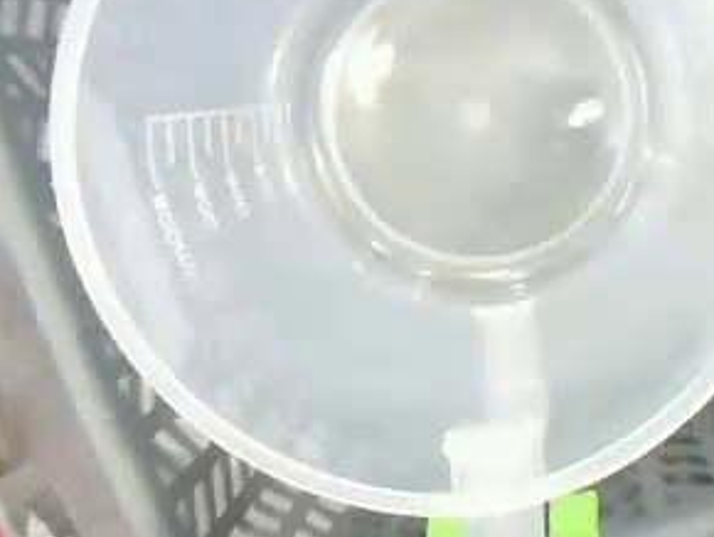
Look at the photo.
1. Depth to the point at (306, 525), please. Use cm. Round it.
About 26 centimetres.
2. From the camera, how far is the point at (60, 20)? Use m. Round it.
About 0.23 metres.
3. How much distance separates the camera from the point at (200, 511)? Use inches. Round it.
About 9 inches.
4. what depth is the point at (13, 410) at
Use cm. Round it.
About 143 centimetres.
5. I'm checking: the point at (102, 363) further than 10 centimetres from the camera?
Yes.
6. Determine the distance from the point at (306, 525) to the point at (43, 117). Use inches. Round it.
About 5 inches.
